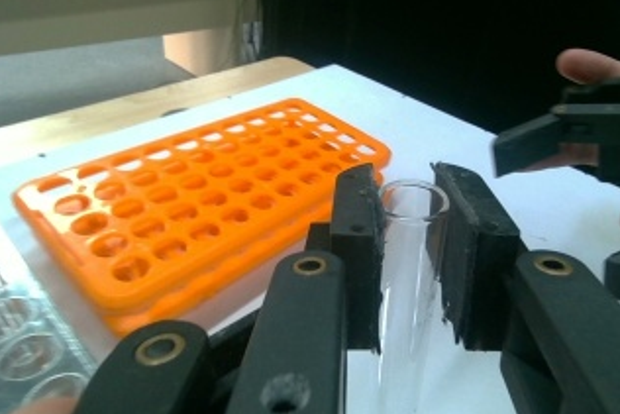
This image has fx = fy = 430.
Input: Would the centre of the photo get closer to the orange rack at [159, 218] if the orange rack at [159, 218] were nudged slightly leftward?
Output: no
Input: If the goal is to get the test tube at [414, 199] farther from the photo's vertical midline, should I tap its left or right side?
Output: left
